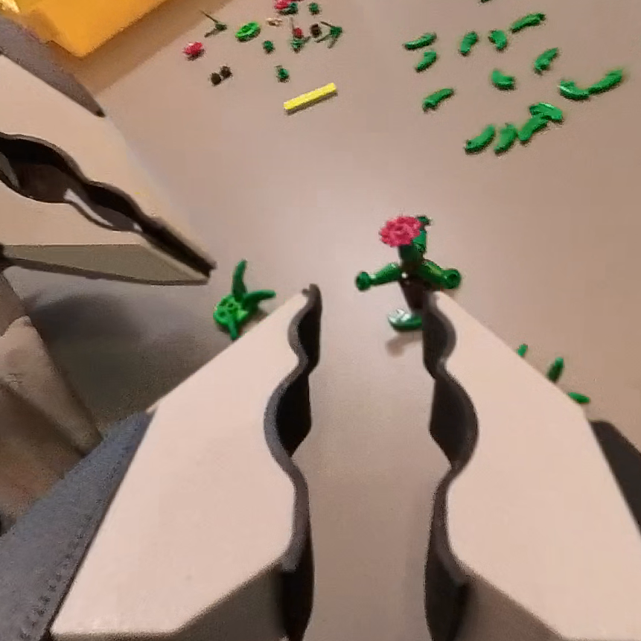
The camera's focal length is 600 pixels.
### Quick sanity check: point <50, 156> more than 6 inches out from the camera?
yes

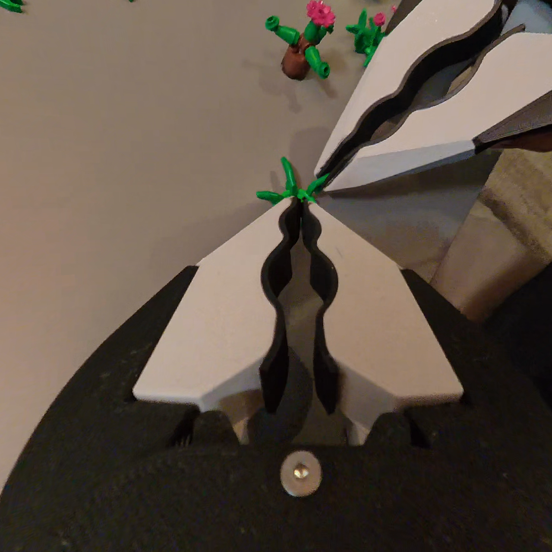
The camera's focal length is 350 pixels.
### Quick sanity check: point <12, 221> more than 3.4 inches out from the camera?
yes

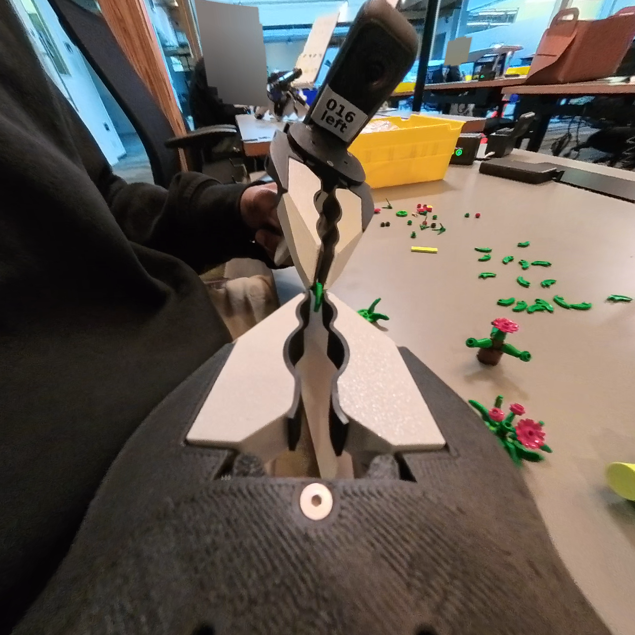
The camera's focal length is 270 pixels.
### Quick sanity check: point <570, 494> more than 10 inches out from the camera?
no

